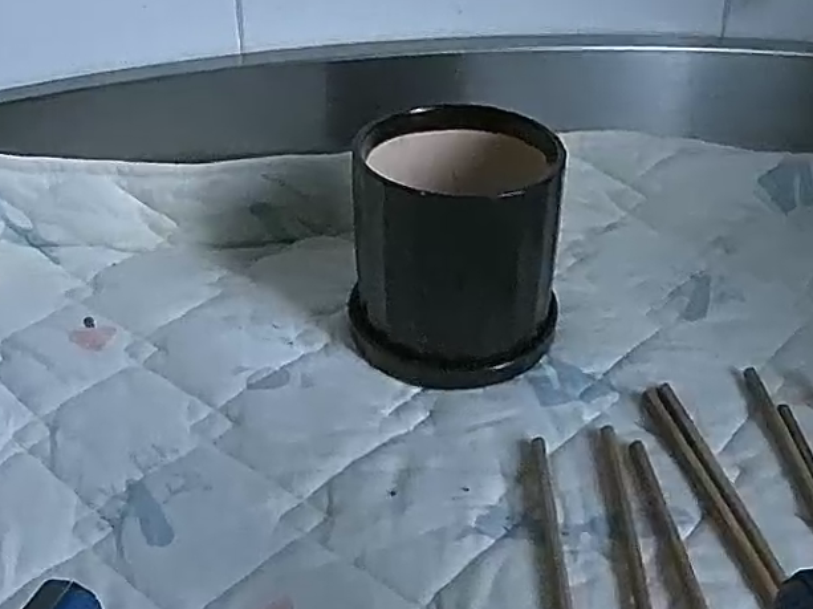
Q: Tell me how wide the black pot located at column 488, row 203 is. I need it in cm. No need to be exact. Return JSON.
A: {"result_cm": 10}
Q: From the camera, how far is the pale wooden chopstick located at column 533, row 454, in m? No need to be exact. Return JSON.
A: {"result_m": 0.38}
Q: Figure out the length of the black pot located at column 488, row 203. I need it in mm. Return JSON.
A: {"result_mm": 152}
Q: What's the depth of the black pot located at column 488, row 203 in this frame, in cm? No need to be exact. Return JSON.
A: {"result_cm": 35}
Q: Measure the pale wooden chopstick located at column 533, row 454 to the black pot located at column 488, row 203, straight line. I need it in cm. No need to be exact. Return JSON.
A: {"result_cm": 12}
